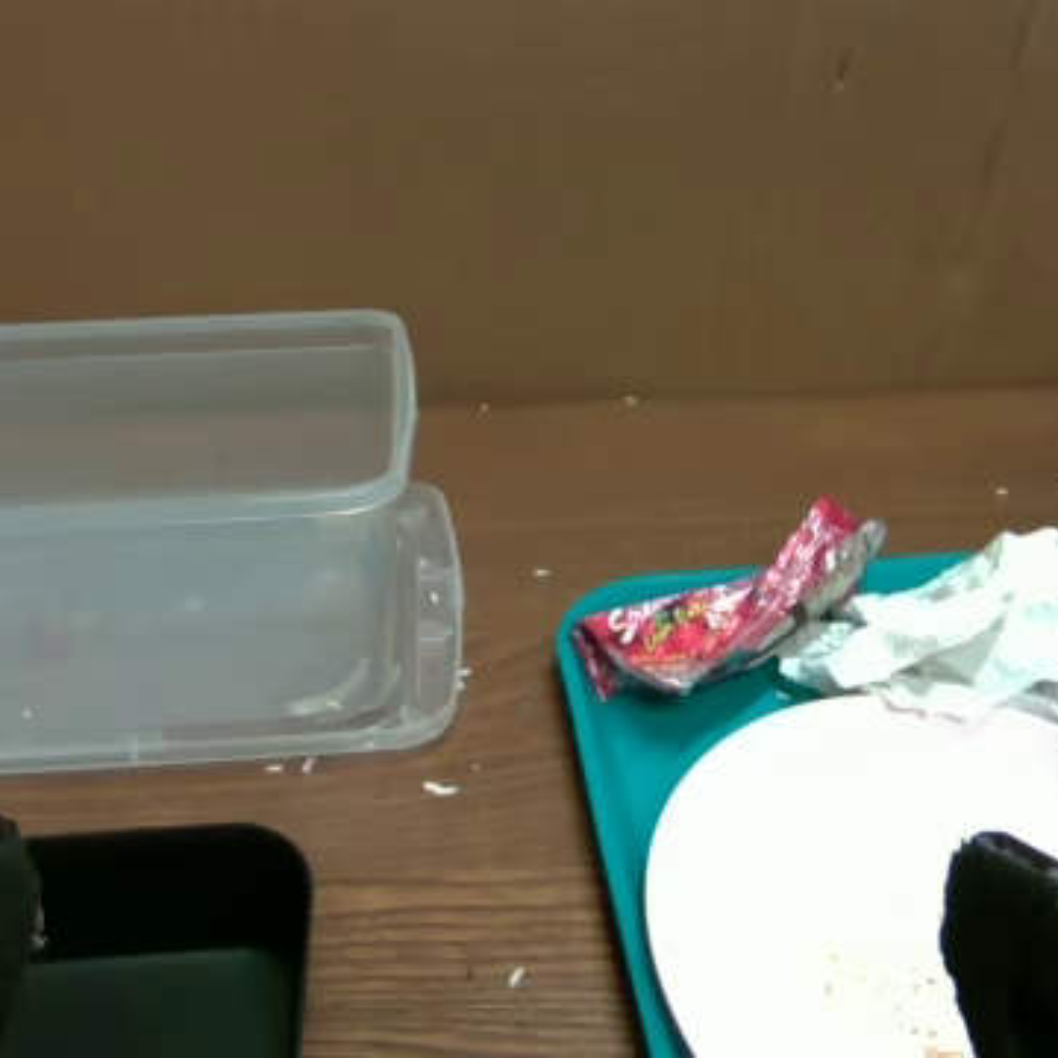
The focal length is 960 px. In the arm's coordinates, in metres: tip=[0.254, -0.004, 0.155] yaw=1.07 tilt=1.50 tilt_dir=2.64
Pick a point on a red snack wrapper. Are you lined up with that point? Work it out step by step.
Red snack wrapper: pixel (677, 642)
Where the gripper would land if lowered vertically: below the image
Error right in the image ≈ 0.069 m
Error up in the image ≈ 0.229 m
Image right, in the arm's axes = (cos(yaw), sin(yaw)) = (cos(1.07), sin(1.07)) = (0.480, 0.877)
Image up, in the arm's axes = (-sin(yaw), cos(yaw)) = (-0.877, 0.480)
Move = error right · image right + error up · image up = 0.069 · (0.480, 0.877) + 0.229 · (-0.877, 0.480) = (-0.168, 0.170) m
Target = tip + move = (0.254, -0.004) + (-0.168, 0.170) = (0.086, 0.166) m
Length of the move = √((-0.168)² + 0.170²) = 0.239 m
Lined up (within 0.02 m)? 0.239 ≥ 0.02, so no
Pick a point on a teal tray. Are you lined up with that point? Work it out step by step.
Teal tray: pixel (645, 733)
Where the gripper would land if lowered vertically: below the image
Error right in the image ≈ 0.055 m
Error up in the image ≈ 0.199 m
Image right, in the arm's axes = (cos(yaw), sin(yaw)) = (cos(1.07), sin(1.07)) = (0.480, 0.877)
Image up, in the arm's axes = (-sin(yaw), cos(yaw)) = (-0.877, 0.480)
Move = error right · image right + error up · image up = 0.055 · (0.480, 0.877) + 0.199 · (-0.877, 0.480) = (-0.148, 0.144) m
Target = tip + move = (0.254, -0.004) + (-0.148, 0.144) = (0.106, 0.140) m
Length of the move = √((-0.148)² + 0.144²) = 0.206 m
Lined up (within 0.02 m)? 0.206 ≥ 0.02, so no
